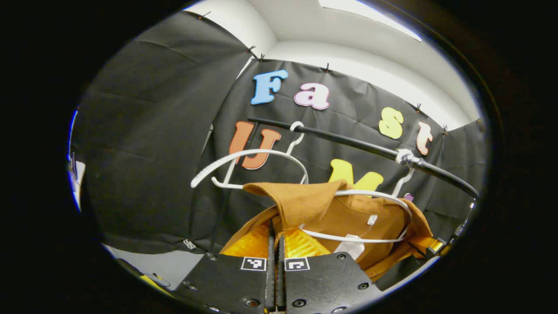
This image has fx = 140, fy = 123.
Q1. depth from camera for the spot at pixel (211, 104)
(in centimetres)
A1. Approximately 76.6 cm.

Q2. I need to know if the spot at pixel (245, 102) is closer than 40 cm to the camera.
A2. No.

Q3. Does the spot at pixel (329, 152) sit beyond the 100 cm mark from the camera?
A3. No.

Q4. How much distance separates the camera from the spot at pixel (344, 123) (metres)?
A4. Approximately 0.702 m.

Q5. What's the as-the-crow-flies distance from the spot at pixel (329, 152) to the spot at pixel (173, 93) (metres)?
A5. Approximately 0.965 m.

